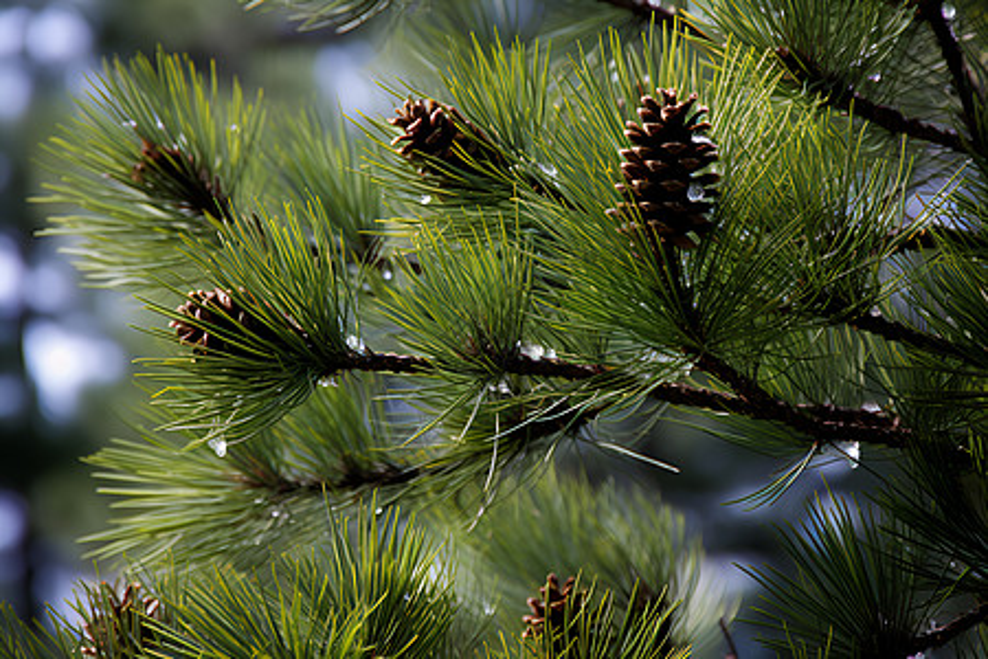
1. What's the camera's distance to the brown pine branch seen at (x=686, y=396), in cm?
60.0 cm
